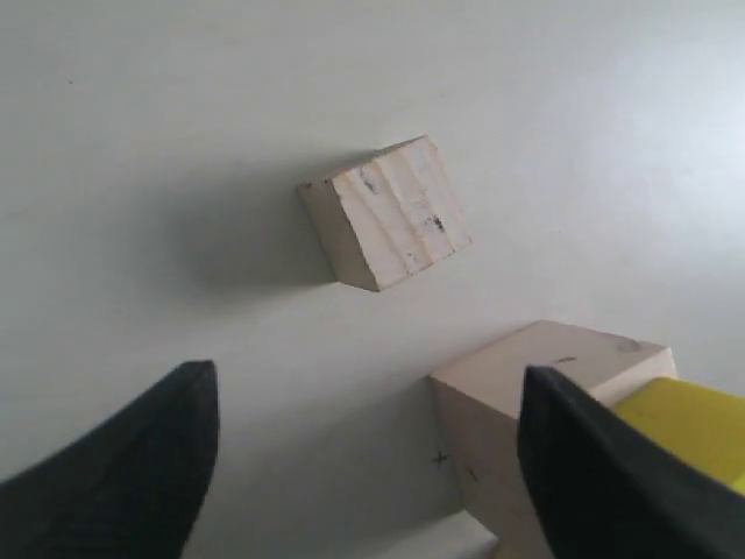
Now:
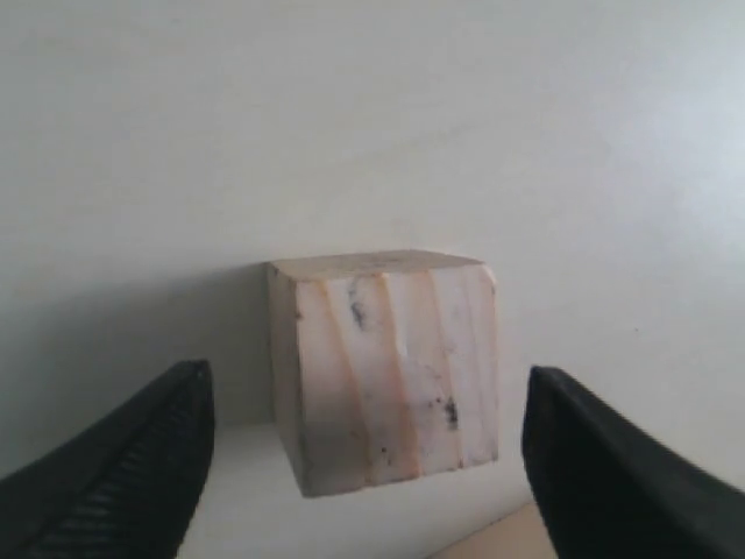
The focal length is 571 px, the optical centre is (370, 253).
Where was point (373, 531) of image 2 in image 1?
[390, 350]
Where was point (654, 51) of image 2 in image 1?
[564, 47]
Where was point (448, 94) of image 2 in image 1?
[436, 68]
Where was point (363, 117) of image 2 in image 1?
[384, 79]
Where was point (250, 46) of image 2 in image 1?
[318, 31]
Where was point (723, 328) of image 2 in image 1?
[613, 234]
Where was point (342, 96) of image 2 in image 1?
[372, 65]
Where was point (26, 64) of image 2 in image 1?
[189, 36]
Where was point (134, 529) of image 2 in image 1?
on the gripper
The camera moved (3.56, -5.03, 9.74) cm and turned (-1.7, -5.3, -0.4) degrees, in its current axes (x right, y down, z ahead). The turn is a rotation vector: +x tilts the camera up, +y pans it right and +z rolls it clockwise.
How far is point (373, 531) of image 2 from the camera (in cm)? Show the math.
In image 1: (390, 350)
Lens distortion: small
Corrected for the turn = (390, 350) rotated by (1.7, 5.3, 0.4) degrees = (442, 334)
Parallax in y = 334 − 531 = -197 px
Pixels from centre = 334 − 253 = 81 px
Depth = (focal length × move down − pixels from centre × move ahead) / parallax = (571 × (-5.03) − 81 × 9.74) / (-197) = (-2872.13 − 788.94) / (-197) = -3661.07 / (-197) = 18.6 cm
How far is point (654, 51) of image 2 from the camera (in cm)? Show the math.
In image 1: (564, 47)
Lens distortion: small
Corrected for the turn = (564, 47) rotated by (1.7, 5.3, 0.4) degrees = (629, 21)
Parallax in y = 21 − 51 = -30 px
Pixels from centre = 21 − 253 = -232 px
Depth = (focal length × move down − pixels from centre × move ahead) / parallax = (571 × (-5.03) − (-232) × 9.74) / (-30) = (-2872.13 − (-2259.68)) / (-30) = -612.45 / (-30) = 20.4 cm
